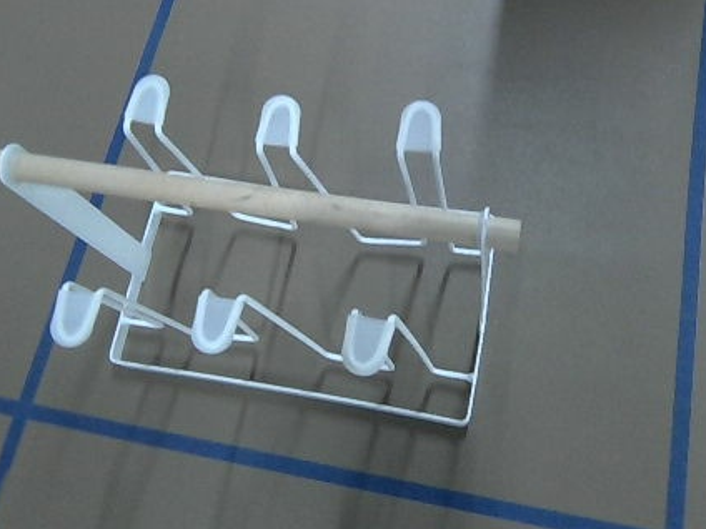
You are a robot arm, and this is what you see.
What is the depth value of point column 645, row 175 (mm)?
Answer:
approx. 495 millimetres
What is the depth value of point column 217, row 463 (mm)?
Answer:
approx. 479 millimetres
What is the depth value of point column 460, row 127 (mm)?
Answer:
approx. 522 millimetres
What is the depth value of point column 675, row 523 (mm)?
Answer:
approx. 434 millimetres
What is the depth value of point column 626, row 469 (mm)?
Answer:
approx. 446 millimetres
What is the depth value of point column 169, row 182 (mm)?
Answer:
approx. 344 millimetres
